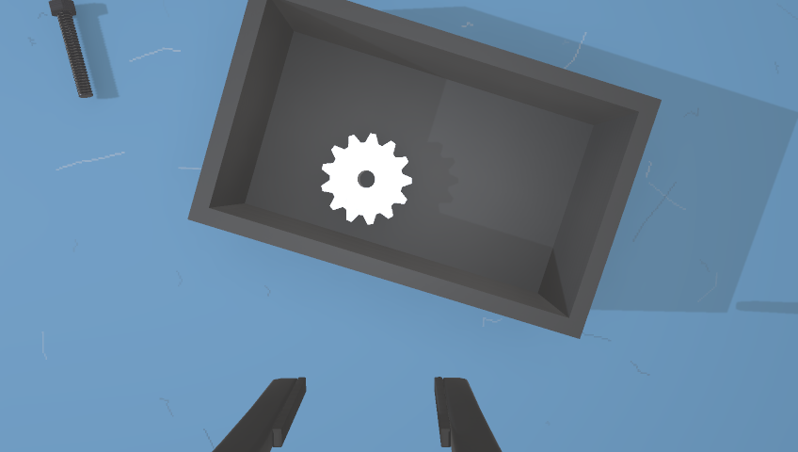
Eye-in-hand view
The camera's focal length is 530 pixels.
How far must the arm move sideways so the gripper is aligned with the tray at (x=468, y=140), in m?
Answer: 0.04 to the right
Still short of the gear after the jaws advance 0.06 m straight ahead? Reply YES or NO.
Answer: YES.
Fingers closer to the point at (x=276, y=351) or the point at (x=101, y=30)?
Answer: point at (x=276, y=351)
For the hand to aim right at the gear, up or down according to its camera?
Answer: up
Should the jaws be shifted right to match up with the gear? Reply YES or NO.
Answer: NO.
